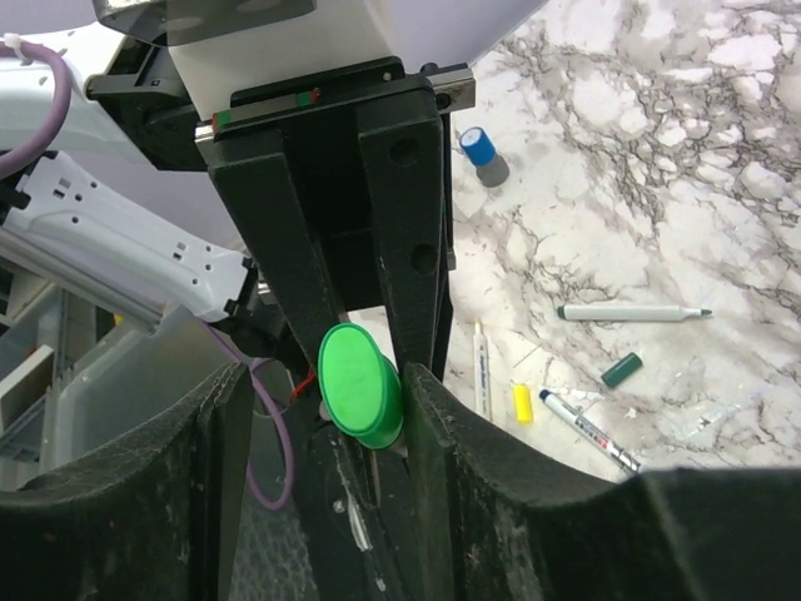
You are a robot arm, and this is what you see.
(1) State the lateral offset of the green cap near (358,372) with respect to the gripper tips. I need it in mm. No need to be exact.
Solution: 8 millimetres to the right.
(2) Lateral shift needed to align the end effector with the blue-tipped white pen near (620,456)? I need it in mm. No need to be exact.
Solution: 203 millimetres to the right.
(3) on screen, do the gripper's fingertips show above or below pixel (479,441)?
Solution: Above.
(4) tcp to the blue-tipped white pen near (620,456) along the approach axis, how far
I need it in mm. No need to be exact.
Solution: 84 millimetres.
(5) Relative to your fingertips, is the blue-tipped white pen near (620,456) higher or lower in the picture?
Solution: Lower.
